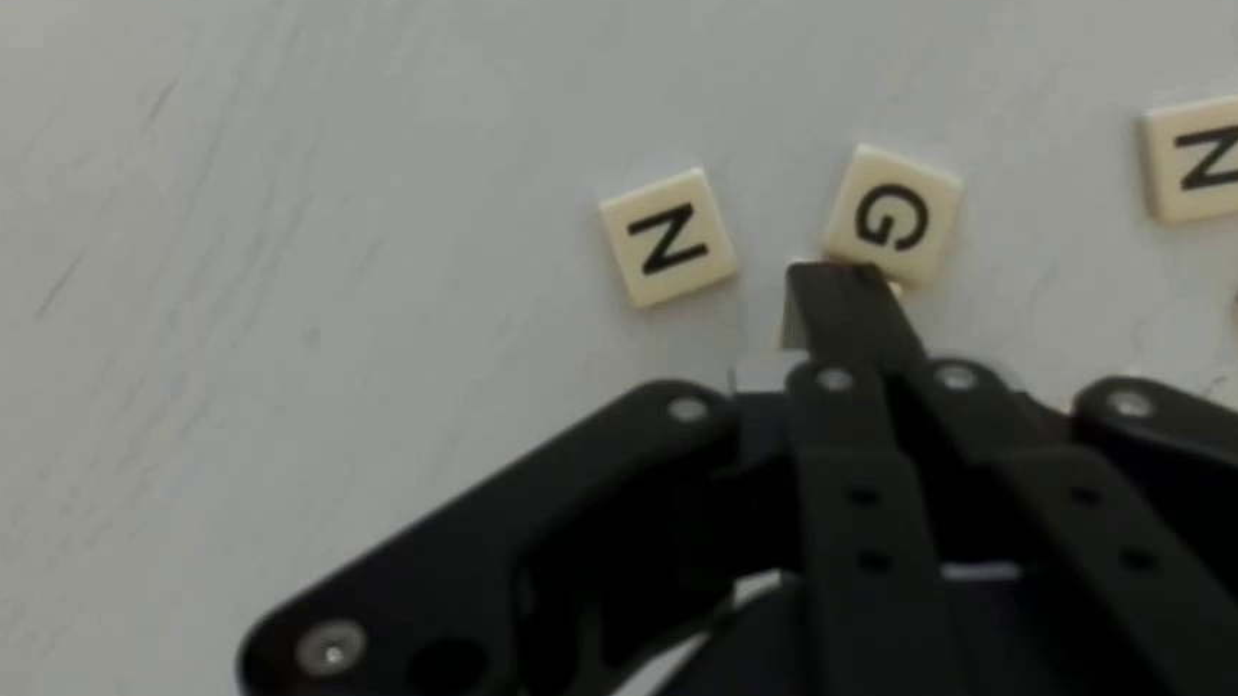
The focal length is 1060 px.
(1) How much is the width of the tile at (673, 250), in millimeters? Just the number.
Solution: 19
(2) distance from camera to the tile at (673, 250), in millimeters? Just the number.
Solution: 177
